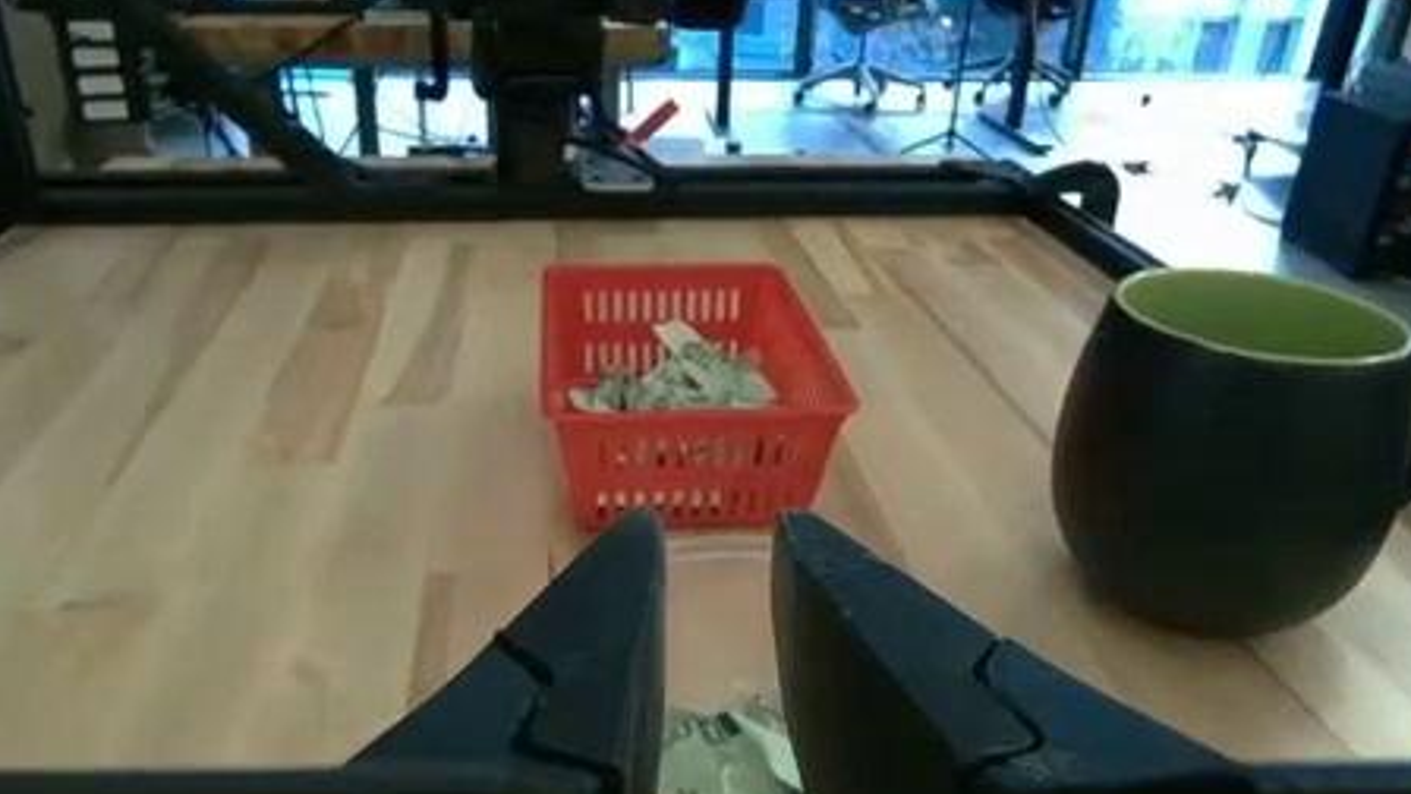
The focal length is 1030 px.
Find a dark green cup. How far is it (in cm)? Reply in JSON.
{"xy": [1261, 426], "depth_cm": 29.2}
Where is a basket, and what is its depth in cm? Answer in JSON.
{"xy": [722, 464], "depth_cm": 37.4}
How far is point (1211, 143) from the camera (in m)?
3.968
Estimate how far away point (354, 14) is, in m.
1.625
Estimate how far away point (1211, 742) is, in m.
0.299
